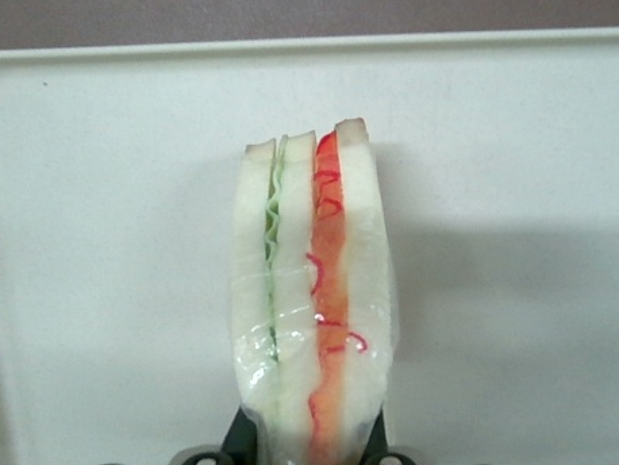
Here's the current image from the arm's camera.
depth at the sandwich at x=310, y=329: 14.9 cm
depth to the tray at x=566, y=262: 23.2 cm
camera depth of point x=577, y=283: 23.3 cm
